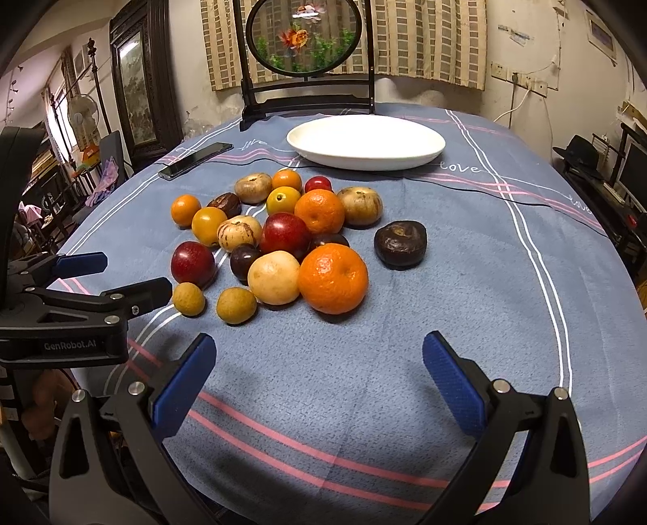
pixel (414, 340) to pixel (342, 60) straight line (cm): 64
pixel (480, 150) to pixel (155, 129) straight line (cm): 178
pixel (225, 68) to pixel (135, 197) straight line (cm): 122
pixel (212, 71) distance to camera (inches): 40
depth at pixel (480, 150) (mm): 357
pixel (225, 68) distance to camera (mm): 1029
